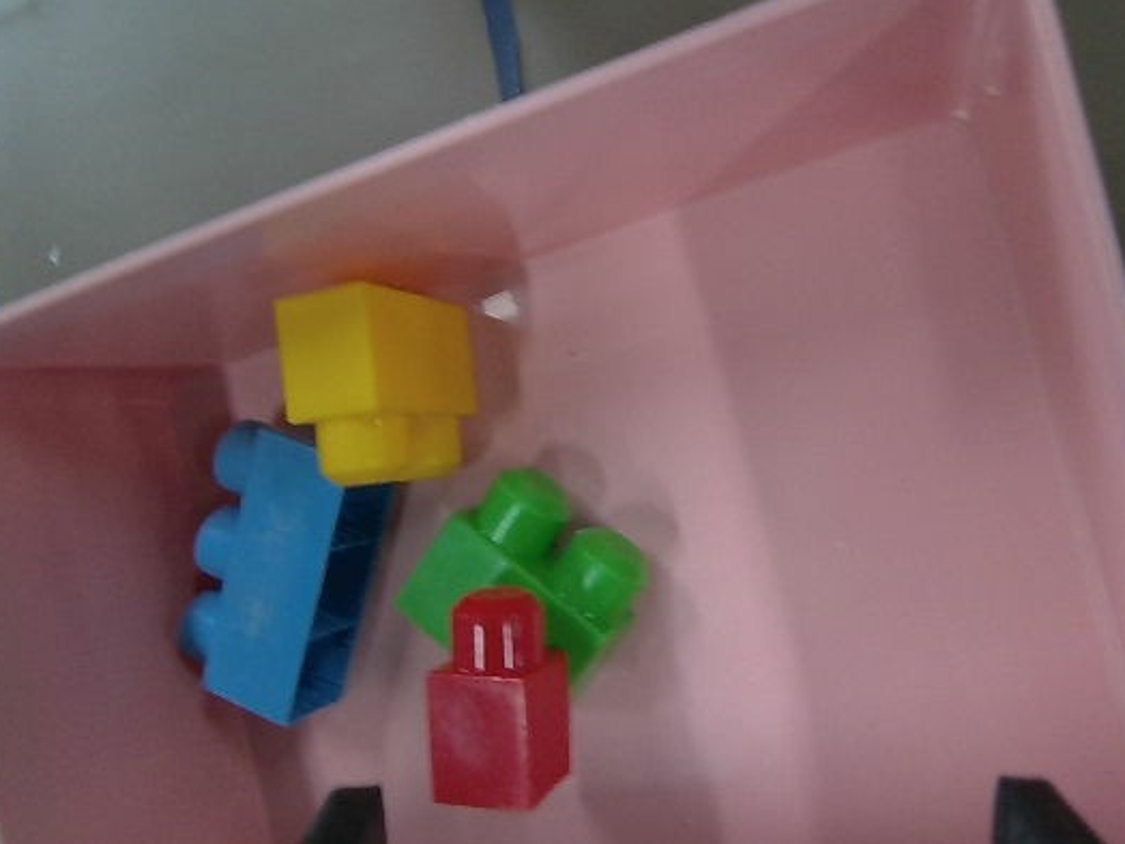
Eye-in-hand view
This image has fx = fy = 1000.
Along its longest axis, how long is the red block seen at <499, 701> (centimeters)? Best guess, 6.0 centimetres.
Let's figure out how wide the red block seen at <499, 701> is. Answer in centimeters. I'd estimate 4.0 centimetres.
